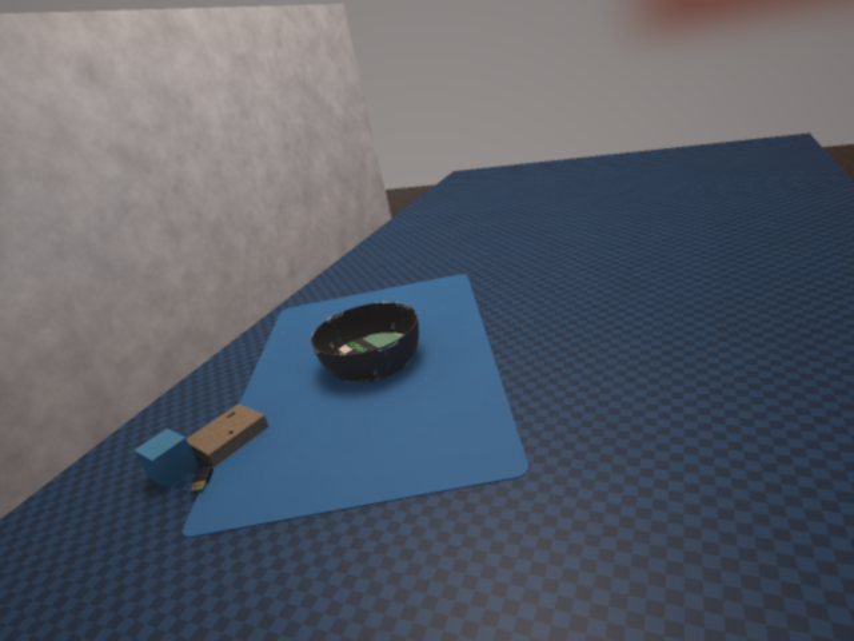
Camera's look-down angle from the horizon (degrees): 26°
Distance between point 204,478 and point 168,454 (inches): 1.8 inches
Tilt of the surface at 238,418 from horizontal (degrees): 1°
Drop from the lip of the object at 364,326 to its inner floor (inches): 1.6 inches
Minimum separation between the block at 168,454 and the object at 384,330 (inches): 6.5 inches
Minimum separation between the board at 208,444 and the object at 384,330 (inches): 3.5 inches
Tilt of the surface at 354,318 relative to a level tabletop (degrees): 83°
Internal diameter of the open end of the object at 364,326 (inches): 5.1 inches
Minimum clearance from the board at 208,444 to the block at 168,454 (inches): 0.2 inches
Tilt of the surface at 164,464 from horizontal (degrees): 90°
